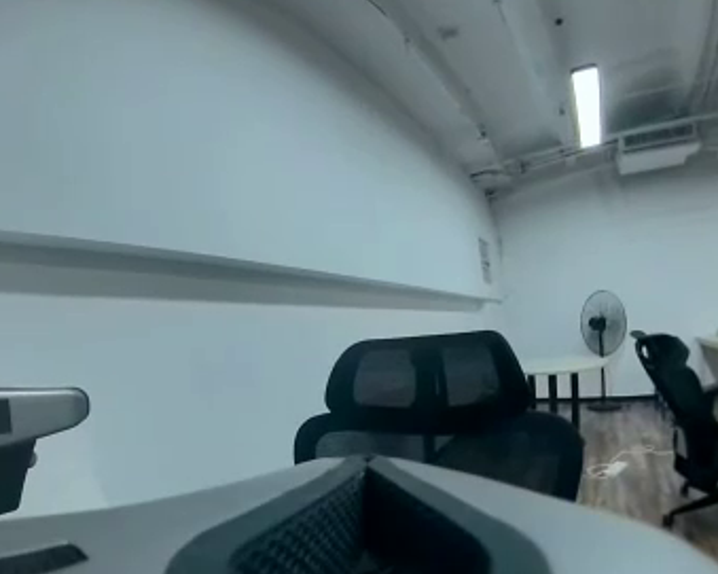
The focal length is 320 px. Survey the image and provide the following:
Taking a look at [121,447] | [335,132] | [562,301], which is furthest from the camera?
[562,301]

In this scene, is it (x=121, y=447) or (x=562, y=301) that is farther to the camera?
(x=562, y=301)

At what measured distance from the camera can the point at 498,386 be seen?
0.473 metres

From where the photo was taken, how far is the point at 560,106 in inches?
99.70

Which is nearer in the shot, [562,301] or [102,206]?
[102,206]

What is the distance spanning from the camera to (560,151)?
311.2cm

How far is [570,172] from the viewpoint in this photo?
3522mm

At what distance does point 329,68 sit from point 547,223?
10.469ft

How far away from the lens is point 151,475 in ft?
2.888

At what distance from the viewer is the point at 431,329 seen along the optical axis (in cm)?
255.6

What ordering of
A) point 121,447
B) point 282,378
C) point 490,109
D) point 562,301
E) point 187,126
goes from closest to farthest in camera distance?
1. point 121,447
2. point 187,126
3. point 282,378
4. point 490,109
5. point 562,301

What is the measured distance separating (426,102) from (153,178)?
2345 millimetres

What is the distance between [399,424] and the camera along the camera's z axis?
1.734ft

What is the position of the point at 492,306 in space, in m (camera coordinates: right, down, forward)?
(1.647, 0.225, 3.755)

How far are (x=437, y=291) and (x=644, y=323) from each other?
102.60 inches

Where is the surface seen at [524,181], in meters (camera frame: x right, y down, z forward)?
(2.198, -1.440, 3.902)

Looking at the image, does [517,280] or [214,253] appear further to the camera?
[517,280]

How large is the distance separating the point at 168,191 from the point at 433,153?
2510 mm

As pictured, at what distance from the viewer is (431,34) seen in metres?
2.019

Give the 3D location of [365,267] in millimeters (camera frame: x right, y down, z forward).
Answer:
(36, -109, 1811)

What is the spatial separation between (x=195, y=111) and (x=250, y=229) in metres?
0.544

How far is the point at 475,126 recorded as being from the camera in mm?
2629

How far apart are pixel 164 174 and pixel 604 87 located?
3724 millimetres
